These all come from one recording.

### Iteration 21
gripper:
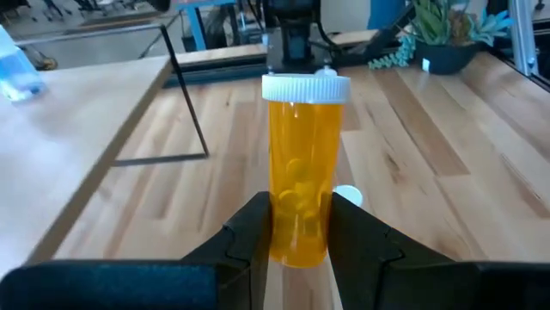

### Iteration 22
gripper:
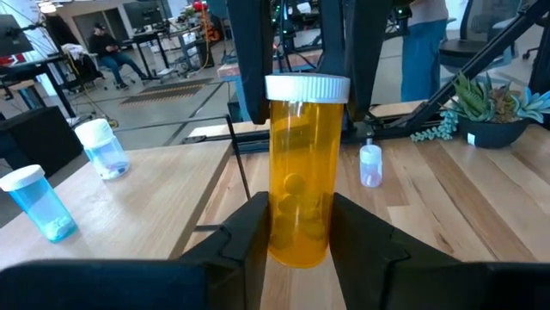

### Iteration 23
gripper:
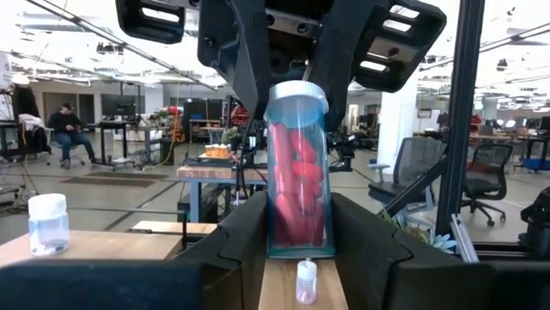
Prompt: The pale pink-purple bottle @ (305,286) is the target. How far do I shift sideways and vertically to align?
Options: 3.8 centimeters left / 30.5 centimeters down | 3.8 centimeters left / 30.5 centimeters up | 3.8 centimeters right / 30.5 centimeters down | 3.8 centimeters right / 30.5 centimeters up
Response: 3.8 centimeters right / 30.5 centimeters down

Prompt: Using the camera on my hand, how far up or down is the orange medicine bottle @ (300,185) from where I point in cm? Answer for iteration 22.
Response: 1.7 centimeters up.

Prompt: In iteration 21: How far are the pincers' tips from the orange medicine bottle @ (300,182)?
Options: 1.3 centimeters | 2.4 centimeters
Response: 2.4 centimeters

